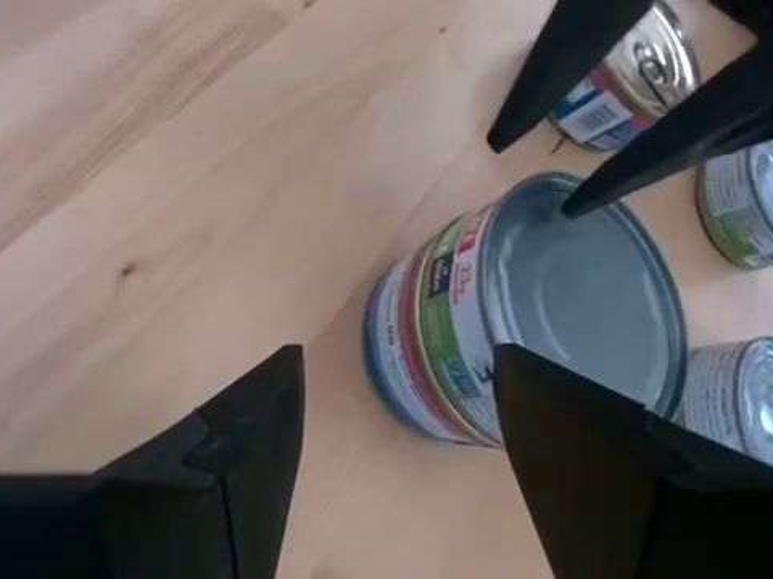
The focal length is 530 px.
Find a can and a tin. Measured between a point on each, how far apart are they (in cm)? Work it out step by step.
Can: pixel (644, 78), depth ≈ 26.3 cm
Tin: pixel (756, 401), depth ≈ 25.4 cm
Gap across the image ≈ 16.9 cm
Depth gap = 26.3 − 25.4 = 0.9 cm
Distance = √(gap across the image² + depth gap²) = √(16.9² + 0.9²) = 16.9 cm
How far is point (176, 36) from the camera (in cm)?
20.1
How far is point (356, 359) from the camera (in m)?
0.20
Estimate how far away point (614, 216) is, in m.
0.17
